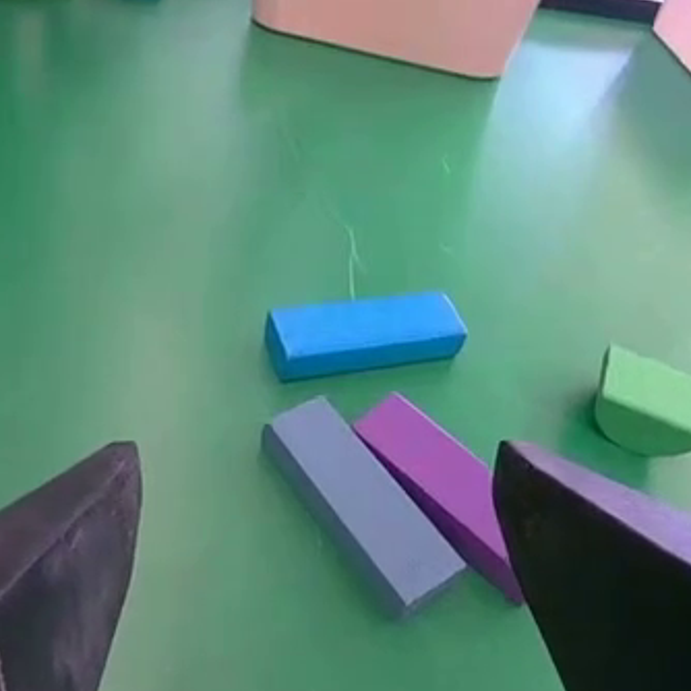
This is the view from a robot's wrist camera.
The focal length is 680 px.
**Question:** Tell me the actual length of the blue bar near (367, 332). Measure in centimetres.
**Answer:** 7.7

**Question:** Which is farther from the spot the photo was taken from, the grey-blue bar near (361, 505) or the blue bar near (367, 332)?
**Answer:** blue bar

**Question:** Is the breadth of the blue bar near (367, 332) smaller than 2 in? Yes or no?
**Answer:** yes

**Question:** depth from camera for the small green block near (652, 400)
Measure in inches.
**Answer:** 9.5

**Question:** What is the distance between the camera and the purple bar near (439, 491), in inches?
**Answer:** 8.3

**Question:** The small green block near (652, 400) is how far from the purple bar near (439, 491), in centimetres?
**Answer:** 9.3

